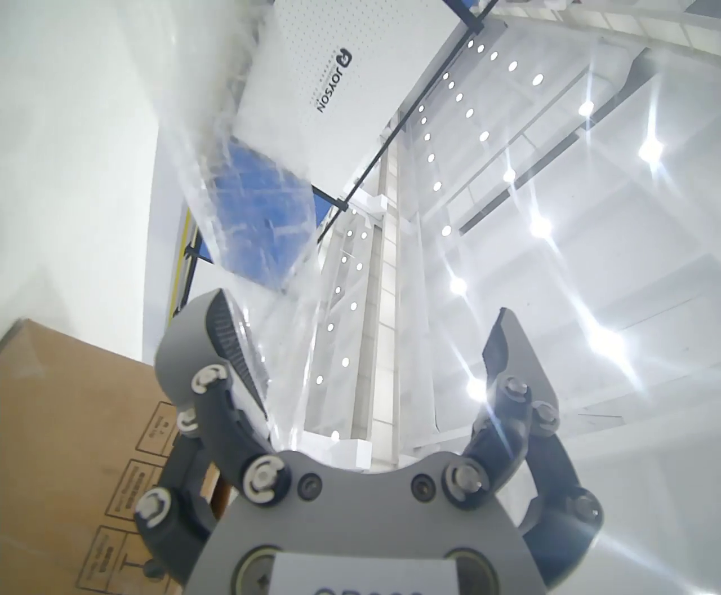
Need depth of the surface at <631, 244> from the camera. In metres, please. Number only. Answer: 3.4
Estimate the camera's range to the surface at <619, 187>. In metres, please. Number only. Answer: 3.5
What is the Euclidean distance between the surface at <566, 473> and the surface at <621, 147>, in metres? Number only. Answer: 5.4
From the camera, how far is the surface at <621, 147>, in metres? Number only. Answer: 3.5
